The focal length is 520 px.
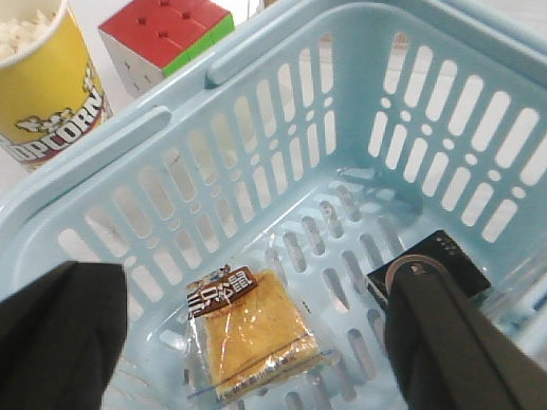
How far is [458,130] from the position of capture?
1.430 feet

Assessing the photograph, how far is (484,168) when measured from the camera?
360 millimetres

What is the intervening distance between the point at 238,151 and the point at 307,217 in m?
0.114

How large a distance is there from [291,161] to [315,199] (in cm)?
5.5

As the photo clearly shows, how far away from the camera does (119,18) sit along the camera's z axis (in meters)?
0.470

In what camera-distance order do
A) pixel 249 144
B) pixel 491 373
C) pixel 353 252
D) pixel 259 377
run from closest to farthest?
pixel 491 373
pixel 259 377
pixel 249 144
pixel 353 252

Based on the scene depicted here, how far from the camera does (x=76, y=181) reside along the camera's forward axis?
0.278m

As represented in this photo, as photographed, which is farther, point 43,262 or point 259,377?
point 259,377

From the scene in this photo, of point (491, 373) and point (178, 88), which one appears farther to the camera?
point (178, 88)

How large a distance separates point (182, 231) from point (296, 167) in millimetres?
120

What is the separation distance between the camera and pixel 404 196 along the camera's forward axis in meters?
0.448

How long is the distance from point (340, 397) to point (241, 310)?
0.094m

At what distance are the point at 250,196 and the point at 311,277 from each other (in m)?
0.083

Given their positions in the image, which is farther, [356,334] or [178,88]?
[356,334]

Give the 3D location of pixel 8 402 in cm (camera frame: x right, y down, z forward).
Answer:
(-3.7, 2.8, 7.4)

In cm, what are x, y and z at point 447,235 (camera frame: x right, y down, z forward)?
(13.4, 2.3, 40.5)

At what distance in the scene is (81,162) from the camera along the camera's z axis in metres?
0.272

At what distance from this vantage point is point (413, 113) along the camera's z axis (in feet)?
1.243

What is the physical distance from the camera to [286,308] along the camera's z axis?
365 millimetres

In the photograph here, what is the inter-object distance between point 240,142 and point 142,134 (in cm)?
8.3

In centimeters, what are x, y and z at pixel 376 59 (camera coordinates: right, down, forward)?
(7.3, -10.4, 37.0)

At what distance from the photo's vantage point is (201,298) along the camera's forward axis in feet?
1.164

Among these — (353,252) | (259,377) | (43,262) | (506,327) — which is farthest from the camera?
(353,252)
